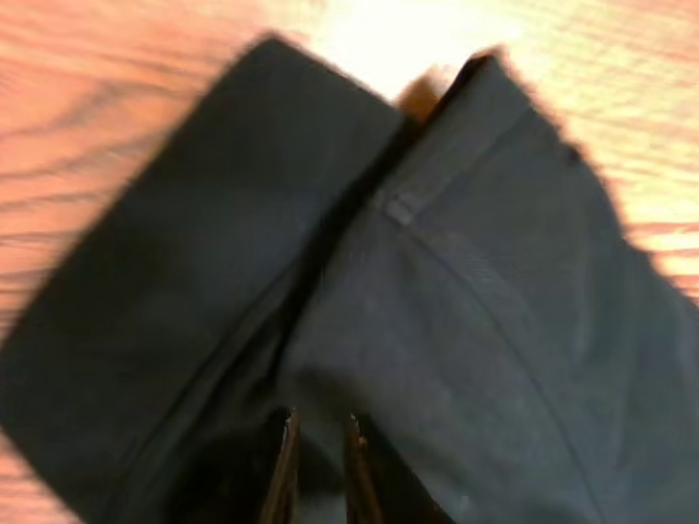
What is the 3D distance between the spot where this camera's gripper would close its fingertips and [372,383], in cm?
6.8

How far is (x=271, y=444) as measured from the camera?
2.93 inches

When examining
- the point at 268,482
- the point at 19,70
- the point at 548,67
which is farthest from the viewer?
the point at 548,67

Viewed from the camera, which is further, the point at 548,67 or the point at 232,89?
the point at 548,67

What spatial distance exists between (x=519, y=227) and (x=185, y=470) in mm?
140

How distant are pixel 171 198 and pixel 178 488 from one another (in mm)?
97

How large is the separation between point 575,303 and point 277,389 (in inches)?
4.43

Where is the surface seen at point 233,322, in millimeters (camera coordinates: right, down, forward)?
(-38, 20, 155)

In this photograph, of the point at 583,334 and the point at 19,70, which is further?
the point at 583,334

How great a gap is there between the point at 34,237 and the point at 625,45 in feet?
0.69

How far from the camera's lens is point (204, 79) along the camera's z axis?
0.14 meters

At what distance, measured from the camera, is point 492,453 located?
0.17 m

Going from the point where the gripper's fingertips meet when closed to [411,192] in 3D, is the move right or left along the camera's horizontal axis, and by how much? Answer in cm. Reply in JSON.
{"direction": "right", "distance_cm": 2.5}

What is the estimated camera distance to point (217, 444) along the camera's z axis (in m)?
0.16

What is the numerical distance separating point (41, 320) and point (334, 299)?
0.10m

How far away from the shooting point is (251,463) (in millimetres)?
68

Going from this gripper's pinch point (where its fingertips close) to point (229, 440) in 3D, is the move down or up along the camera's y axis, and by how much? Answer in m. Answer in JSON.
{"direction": "down", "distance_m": 0.026}

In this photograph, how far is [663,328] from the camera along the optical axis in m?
0.19

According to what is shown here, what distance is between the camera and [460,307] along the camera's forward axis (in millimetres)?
162

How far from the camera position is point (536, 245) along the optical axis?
169 millimetres

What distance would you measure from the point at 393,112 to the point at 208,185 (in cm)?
6.4

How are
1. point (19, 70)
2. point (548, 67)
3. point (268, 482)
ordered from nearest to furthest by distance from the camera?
1. point (268, 482)
2. point (19, 70)
3. point (548, 67)

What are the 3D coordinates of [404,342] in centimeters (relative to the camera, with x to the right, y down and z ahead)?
(1.8, 2.7, 16.2)

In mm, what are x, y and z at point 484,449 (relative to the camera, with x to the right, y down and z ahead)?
(49, 68, 173)

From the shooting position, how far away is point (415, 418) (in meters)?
0.17

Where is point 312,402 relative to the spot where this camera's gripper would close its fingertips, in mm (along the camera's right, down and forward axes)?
(-7, 13, 64)
